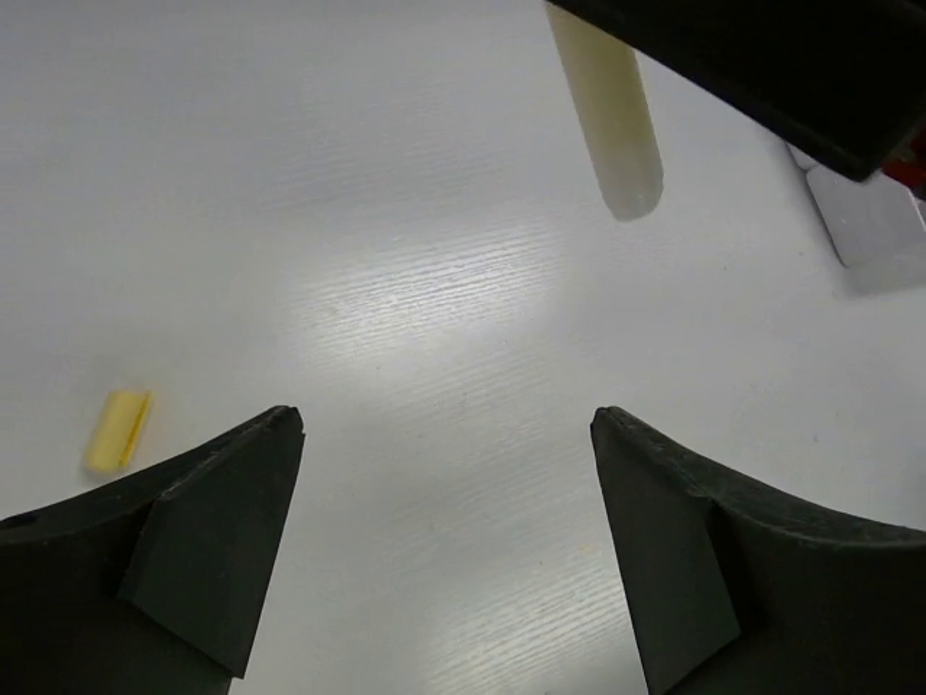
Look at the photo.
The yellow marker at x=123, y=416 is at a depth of 28cm.
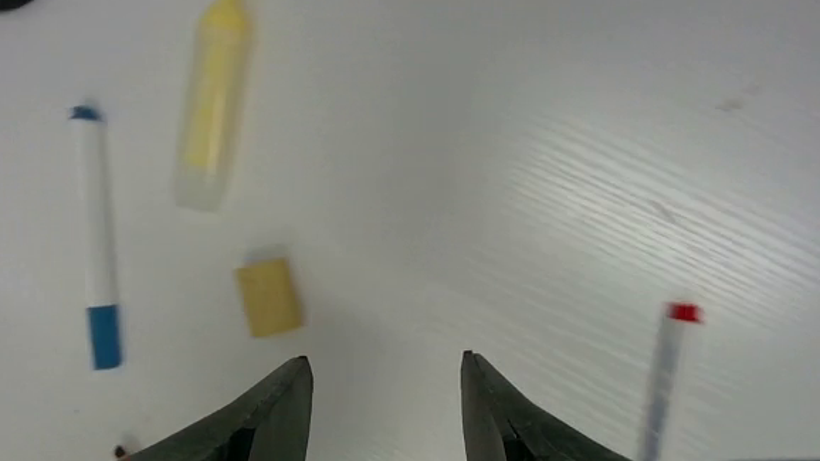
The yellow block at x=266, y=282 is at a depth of 24cm.
